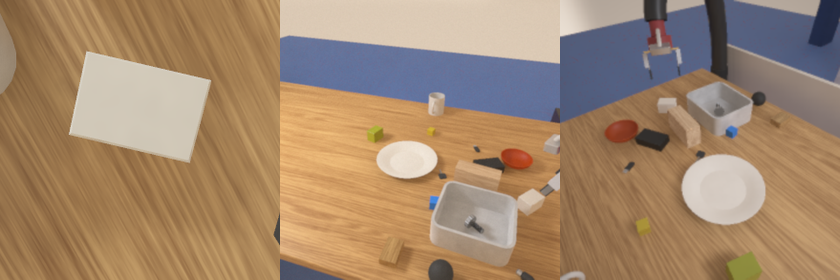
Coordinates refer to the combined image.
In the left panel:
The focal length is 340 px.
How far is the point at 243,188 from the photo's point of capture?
0.229 meters

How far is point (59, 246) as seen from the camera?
0.225 metres

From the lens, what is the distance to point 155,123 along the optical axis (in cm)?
18.2

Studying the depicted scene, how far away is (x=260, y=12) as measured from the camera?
22.5 cm

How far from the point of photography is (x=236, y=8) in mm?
225

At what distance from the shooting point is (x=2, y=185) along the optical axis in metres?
0.222

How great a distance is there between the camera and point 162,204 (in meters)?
0.227

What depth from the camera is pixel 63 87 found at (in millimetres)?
221

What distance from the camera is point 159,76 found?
181 mm
